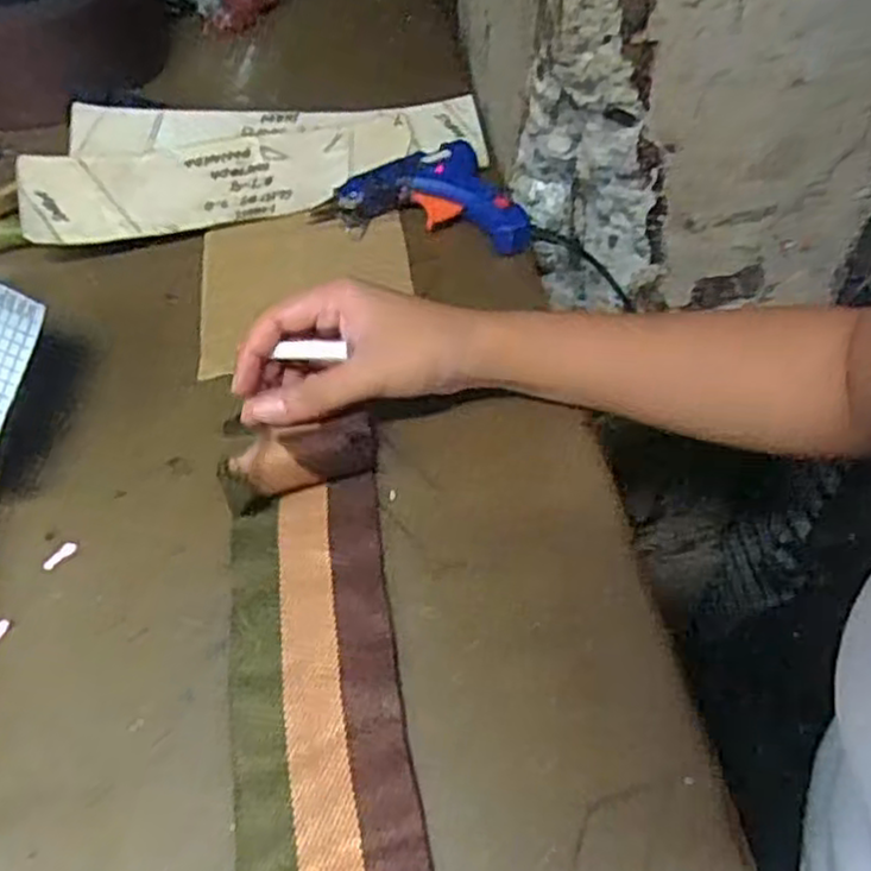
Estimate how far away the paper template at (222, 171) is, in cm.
59.8
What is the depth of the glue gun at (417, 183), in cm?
57.5
